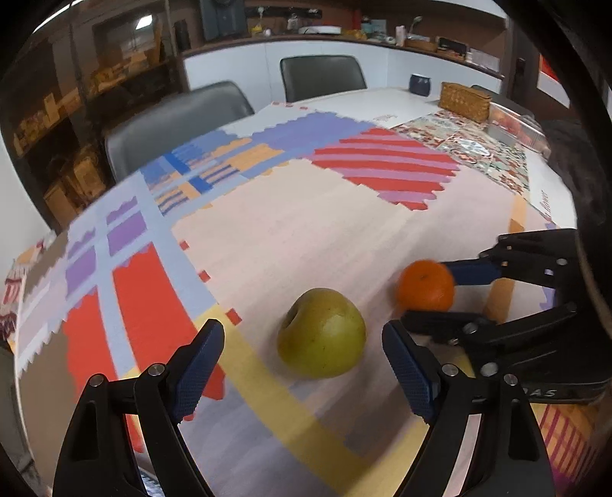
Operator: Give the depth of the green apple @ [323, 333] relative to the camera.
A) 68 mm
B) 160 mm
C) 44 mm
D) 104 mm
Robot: D
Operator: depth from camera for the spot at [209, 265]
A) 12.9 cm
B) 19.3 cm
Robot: B
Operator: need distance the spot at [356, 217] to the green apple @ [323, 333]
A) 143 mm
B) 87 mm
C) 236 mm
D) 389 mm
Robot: A
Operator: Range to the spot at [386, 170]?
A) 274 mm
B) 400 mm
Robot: A
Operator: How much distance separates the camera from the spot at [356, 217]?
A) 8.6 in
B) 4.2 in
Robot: A
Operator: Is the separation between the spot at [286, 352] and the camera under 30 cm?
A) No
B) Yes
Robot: B
